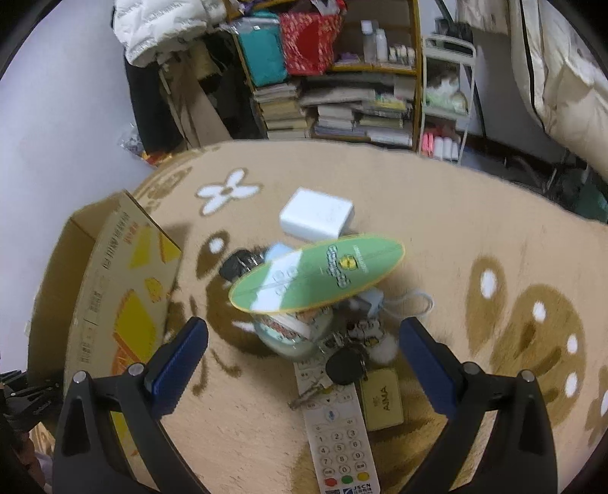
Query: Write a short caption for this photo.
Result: Gripper above a cluttered patterned blanket
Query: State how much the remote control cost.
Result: Can't tell from the photo
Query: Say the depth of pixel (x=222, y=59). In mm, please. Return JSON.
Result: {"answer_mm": 749}
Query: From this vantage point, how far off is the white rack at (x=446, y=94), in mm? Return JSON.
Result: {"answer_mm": 595}
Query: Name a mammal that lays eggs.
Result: The echidna
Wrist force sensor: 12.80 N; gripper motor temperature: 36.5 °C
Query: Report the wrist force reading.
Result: The wrist force sensor reads 12.80 N.
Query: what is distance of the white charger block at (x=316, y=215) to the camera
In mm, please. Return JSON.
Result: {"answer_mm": 226}
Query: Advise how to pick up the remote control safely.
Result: Clear away whatever rests on it, then grip it gently by its long sides without pressing the buttons.
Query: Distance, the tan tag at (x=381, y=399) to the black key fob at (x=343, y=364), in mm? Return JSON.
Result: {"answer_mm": 44}
